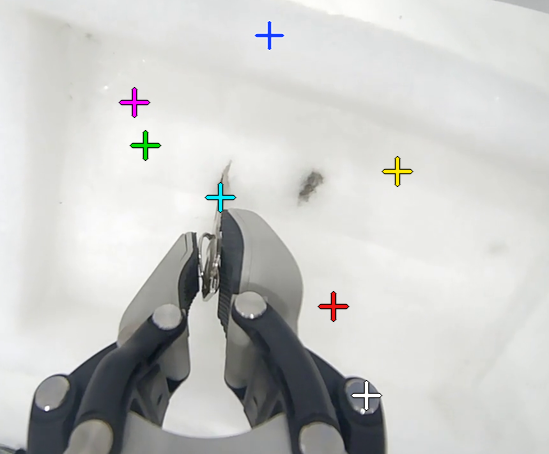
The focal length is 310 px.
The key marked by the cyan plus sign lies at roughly 6.1 in from the camera.
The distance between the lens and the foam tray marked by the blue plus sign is 5.5 in.
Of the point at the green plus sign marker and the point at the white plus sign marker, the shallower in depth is the point at the white plus sign marker.
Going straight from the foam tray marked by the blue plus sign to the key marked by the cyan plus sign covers 3.1 in.
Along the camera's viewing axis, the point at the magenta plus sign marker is 5.7 in out.
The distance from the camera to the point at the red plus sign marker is 6.8 in.
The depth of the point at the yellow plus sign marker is 6.4 in.
